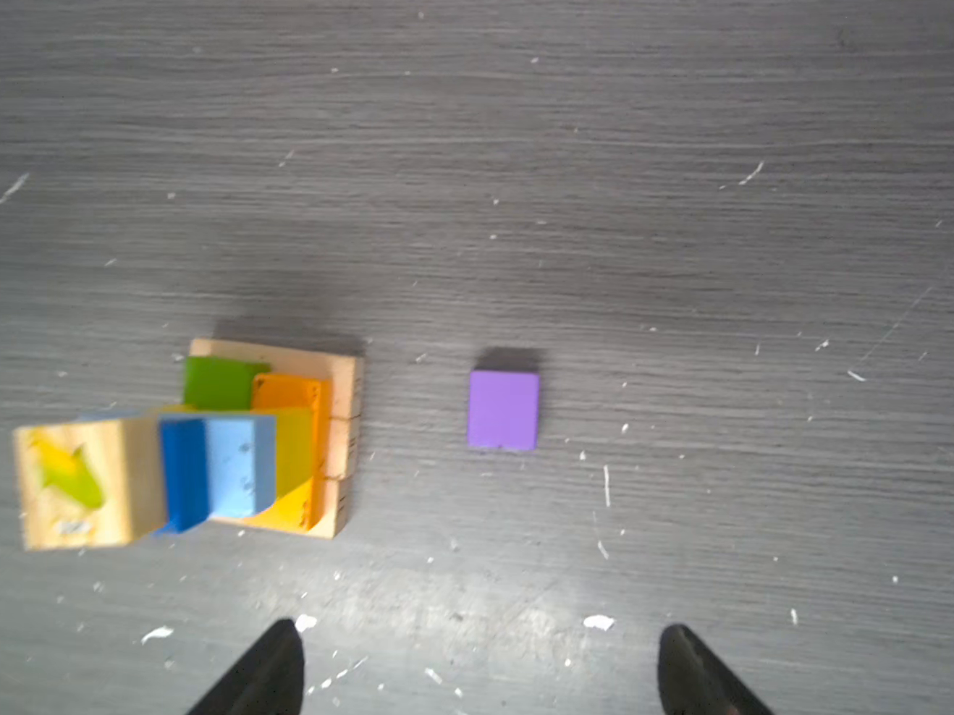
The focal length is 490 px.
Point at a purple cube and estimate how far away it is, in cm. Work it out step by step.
Pixel: (503, 404)
Opposite edges: (501, 448), (505, 372)
Span in the image = √((505 - 501)² + (448 - 372)²) = 76 px
Real span ≈ 3.0 cm
Depth = focal length × real span / span in the image = 490 × 3.0 / 76 = 19.3 cm
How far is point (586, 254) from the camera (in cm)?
21.1
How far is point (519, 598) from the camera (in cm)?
21.9
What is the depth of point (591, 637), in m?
0.216
